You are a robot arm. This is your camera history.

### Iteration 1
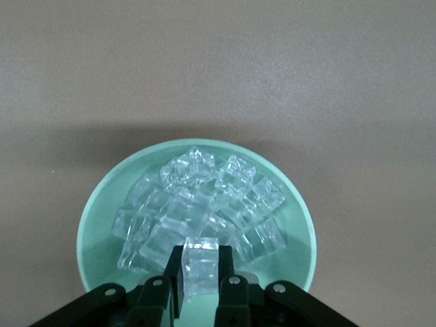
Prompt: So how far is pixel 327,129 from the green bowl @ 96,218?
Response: Approx. 163 mm


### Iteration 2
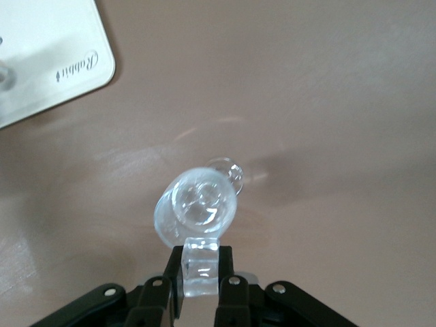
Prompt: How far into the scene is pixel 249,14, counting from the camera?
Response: Approx. 389 mm

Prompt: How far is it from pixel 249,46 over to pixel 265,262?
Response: Approx. 343 mm

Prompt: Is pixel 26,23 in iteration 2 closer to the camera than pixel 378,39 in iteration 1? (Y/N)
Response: N

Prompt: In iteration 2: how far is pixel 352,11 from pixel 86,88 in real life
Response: Approx. 427 mm

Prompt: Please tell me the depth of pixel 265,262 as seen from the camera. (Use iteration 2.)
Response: Approx. 436 mm

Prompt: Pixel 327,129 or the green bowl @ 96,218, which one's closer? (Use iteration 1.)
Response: The green bowl @ 96,218

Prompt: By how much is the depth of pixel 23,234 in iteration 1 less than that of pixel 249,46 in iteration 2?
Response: 192 mm

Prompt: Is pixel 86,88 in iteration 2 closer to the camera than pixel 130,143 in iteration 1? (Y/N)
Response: N

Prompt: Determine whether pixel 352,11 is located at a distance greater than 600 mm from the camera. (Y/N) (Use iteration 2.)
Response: N

